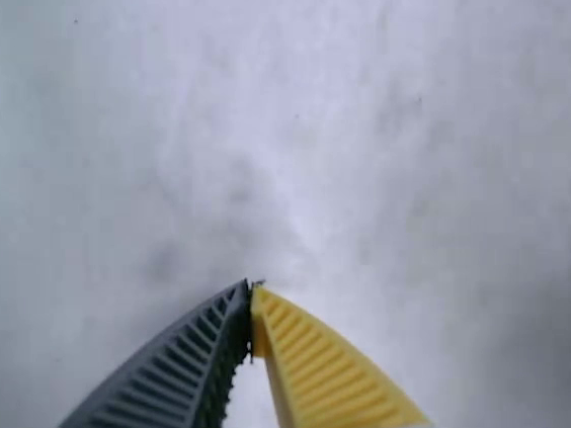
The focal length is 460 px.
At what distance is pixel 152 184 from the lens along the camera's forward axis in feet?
0.430

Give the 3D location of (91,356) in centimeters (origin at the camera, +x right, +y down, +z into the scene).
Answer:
(-5.9, 4.3, 13.8)

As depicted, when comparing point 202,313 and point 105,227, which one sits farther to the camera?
point 105,227

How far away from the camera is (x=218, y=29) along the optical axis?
0.125 meters

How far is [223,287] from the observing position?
134 millimetres

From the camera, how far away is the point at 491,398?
13.6 centimetres

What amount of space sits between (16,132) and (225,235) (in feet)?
0.221

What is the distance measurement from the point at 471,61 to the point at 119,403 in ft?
0.380

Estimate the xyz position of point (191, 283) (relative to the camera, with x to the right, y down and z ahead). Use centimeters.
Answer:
(-2.7, 2.1, 13.4)

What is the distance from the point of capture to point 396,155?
127 mm

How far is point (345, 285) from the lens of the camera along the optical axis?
0.435 ft

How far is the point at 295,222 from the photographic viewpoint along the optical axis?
131 millimetres

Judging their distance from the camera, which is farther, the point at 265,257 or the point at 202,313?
the point at 265,257

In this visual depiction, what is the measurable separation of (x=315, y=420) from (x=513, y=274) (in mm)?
76

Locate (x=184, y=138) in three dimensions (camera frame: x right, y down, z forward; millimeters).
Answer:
(-29, -22, 129)

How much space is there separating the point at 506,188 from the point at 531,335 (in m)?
0.042

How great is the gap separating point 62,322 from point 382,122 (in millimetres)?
111

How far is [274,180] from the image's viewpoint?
0.130 m

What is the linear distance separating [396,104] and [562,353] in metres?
0.084

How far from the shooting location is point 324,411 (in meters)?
0.088
